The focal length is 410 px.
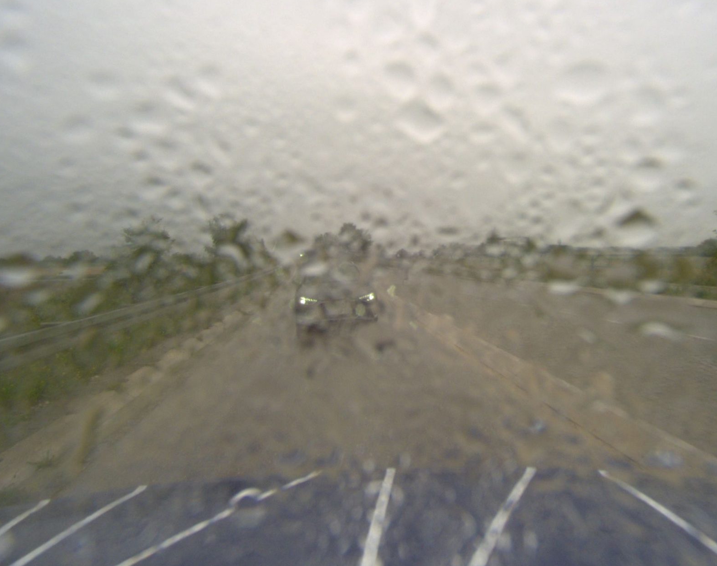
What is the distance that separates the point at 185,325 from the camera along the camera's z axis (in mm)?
9554

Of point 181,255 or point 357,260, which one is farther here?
point 357,260

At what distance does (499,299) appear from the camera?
14.1m

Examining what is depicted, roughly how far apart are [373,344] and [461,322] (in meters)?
2.04

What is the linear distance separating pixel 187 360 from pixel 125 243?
646 inches

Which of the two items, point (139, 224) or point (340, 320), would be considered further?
point (139, 224)

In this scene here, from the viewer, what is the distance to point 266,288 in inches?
716

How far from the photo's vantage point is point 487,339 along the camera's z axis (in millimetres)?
6949

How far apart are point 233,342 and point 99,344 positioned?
3230 mm

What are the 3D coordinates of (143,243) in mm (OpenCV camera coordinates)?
(-10244, -1929, 20752)

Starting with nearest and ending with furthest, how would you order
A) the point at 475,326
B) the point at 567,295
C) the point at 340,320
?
the point at 475,326
the point at 340,320
the point at 567,295

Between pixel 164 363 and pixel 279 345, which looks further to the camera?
pixel 279 345

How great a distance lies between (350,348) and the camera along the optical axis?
769 cm

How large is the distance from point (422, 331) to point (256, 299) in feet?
28.4

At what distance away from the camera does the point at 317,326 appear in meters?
8.60

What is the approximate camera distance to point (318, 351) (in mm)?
7751

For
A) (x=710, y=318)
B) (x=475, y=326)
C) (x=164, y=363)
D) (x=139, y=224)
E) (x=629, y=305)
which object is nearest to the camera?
(x=164, y=363)

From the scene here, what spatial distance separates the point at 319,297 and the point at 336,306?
0.40 metres

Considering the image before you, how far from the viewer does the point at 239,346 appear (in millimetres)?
8313

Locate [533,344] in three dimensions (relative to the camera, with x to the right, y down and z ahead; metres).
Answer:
(2.78, 0.97, 6.41)

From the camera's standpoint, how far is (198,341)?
8.22 m

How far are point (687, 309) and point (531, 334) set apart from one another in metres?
7.06

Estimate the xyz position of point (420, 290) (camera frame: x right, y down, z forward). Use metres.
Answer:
(2.46, 0.26, 16.18)
